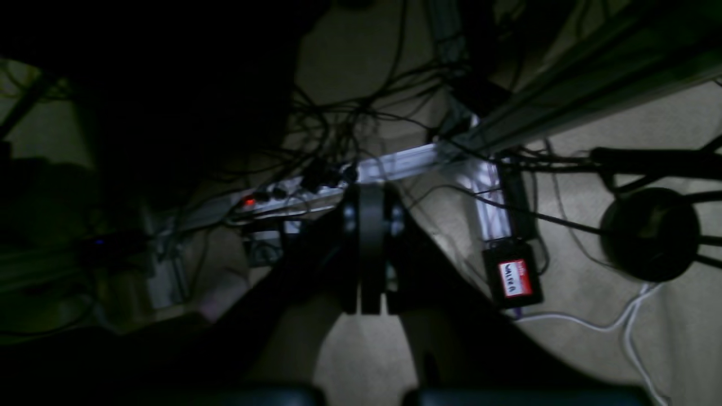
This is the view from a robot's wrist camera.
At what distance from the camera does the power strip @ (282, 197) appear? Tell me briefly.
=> From the viewpoint of this photo, the power strip @ (282, 197) is 67.3 cm away.
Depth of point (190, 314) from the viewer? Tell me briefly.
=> In camera coordinates, point (190, 314) has a depth of 70.2 cm.
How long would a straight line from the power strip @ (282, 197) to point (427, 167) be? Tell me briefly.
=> The real-world distance between the power strip @ (282, 197) and point (427, 167) is approximately 32.9 cm.
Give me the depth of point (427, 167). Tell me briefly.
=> The depth of point (427, 167) is 69.2 cm.
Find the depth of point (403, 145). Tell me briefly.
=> Point (403, 145) lies at roughly 69.7 cm from the camera.
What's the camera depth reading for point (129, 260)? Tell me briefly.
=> Measured from the camera, point (129, 260) is 78.0 cm away.
